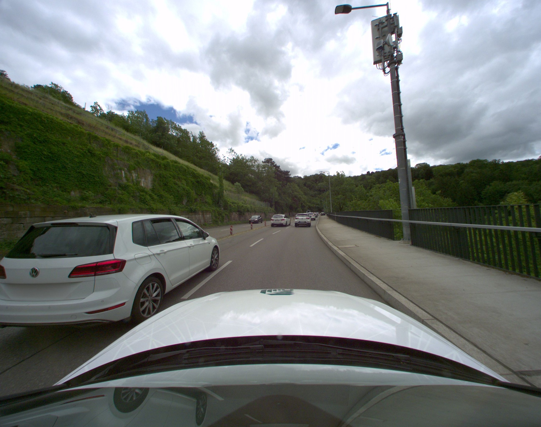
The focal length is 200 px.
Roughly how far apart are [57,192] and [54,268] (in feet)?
45.2

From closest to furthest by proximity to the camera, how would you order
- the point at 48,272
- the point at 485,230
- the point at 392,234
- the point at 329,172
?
the point at 48,272 → the point at 485,230 → the point at 392,234 → the point at 329,172

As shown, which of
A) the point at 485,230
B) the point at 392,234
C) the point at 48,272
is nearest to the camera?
the point at 48,272

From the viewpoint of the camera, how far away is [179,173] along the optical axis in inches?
924

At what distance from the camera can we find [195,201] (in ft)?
80.8

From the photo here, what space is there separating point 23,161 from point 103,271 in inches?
553

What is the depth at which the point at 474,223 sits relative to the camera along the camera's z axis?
448 centimetres

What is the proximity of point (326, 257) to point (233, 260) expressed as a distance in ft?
10.4

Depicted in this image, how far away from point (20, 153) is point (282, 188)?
7005 cm

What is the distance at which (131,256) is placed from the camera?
8.75 ft

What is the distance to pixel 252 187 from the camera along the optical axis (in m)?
71.8

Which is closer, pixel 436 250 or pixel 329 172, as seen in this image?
pixel 436 250

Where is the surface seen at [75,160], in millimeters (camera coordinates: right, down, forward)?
(-12286, -3198, 12513)

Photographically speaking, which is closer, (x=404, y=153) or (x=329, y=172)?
(x=404, y=153)

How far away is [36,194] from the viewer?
32.3 ft

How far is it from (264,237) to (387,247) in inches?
293

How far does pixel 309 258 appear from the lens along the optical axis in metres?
6.70

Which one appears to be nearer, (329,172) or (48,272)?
(48,272)

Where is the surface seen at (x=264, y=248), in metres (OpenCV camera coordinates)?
(-0.45, 1.60, 9.00)

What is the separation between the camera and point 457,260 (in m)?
4.84

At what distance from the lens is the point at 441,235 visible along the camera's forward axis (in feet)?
19.0

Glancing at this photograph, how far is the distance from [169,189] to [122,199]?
647 cm

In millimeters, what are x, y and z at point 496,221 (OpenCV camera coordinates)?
(4606, 186, 4202)
